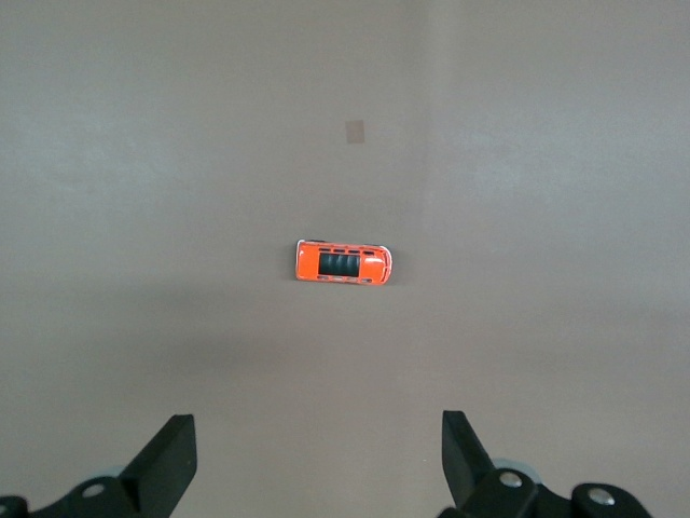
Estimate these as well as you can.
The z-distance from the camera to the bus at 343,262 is 20 inches.
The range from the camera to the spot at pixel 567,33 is 21 inches.
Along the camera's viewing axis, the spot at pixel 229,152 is 21 inches out.
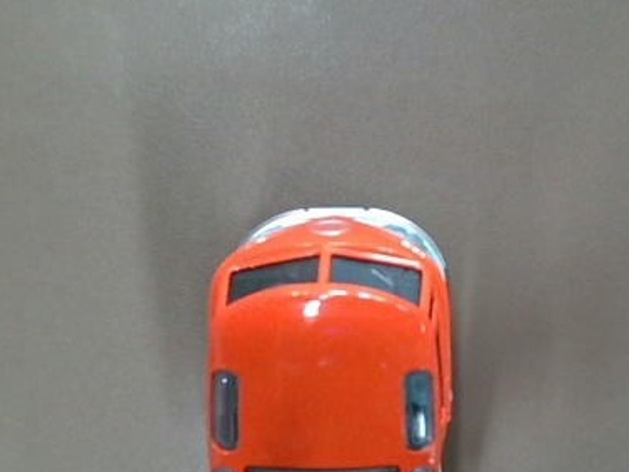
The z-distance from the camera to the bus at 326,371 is 4 inches.
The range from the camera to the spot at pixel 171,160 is 6 inches.
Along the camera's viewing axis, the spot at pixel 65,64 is 6 inches out.
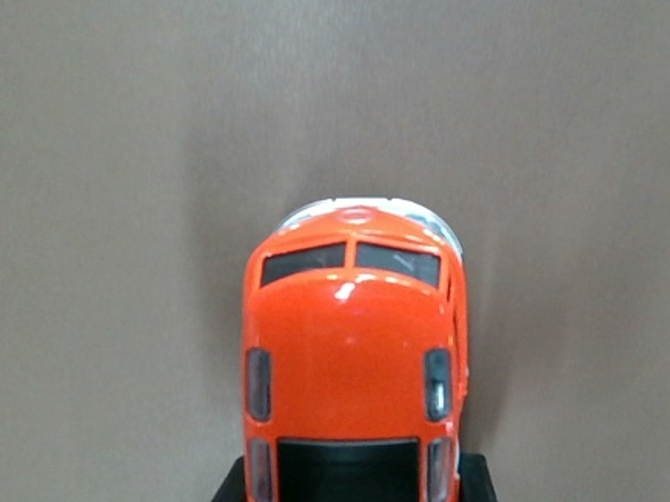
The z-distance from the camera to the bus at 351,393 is 4 inches.
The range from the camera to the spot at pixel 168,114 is 6 inches.
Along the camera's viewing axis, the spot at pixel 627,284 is 6 inches out.
